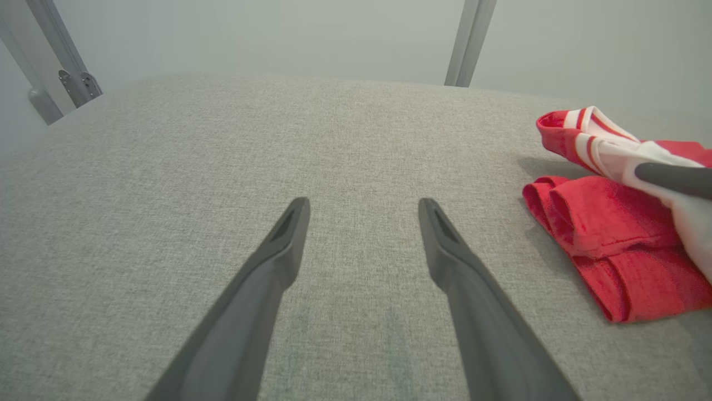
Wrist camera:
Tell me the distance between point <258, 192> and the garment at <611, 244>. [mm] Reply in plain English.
roughly 230 millimetres
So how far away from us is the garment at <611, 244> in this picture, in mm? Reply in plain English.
Close to 151 millimetres.
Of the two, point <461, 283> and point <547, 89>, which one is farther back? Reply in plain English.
Point <547, 89>, it's more distant.
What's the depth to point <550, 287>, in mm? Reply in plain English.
Roughly 160 millimetres from the viewpoint.
